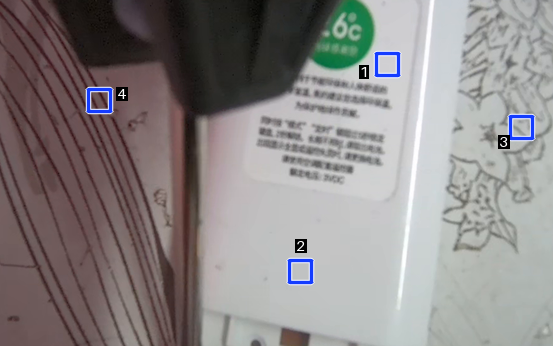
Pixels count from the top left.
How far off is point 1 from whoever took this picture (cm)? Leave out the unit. 8.9
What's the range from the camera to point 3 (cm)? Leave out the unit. 10.2
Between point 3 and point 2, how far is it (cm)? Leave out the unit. 6.4
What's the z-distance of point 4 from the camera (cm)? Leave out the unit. 11.8
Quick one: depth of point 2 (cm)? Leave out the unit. 8.7
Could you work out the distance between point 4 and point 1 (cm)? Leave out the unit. 7.8
